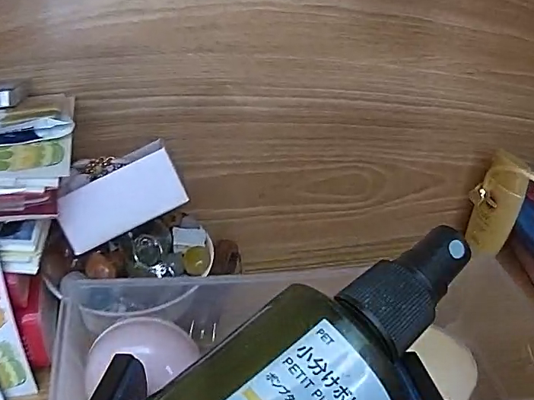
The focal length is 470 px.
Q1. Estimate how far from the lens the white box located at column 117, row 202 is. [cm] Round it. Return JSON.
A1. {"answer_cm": 24}

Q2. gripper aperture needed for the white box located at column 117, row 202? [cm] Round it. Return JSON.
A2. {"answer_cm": 3}

